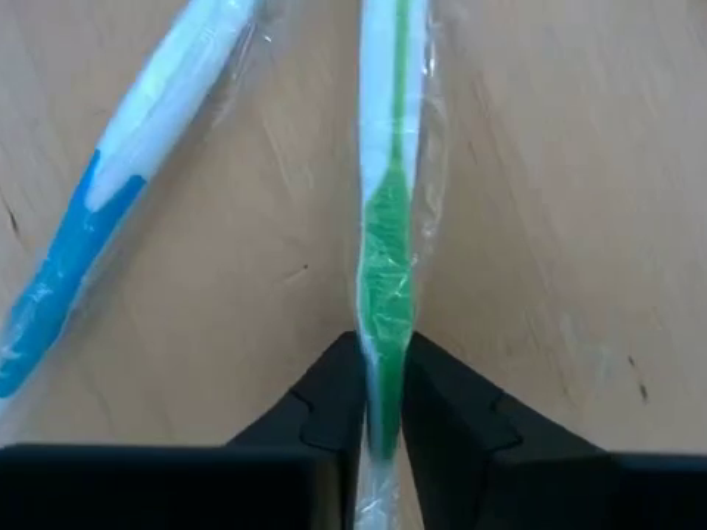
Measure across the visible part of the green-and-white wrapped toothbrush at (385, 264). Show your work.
True size ≈ 1.1 cm
Edges: (357, 263), (413, 265)
Apparent size = √((413 - 357)² + (265 - 263)²) = 56 px
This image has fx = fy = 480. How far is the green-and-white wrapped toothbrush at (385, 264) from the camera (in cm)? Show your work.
Depth = focal length · true size / apparent size = 480 · 1.1 / 56 = 9.4 cm
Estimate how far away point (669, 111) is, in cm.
9.0
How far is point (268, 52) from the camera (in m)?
0.092
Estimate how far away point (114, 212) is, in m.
0.096
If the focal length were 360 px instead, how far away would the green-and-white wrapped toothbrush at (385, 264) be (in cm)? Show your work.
Depth = focal length · true size / apparent size = 360 · 1.1 / 56 = 7.1 cm
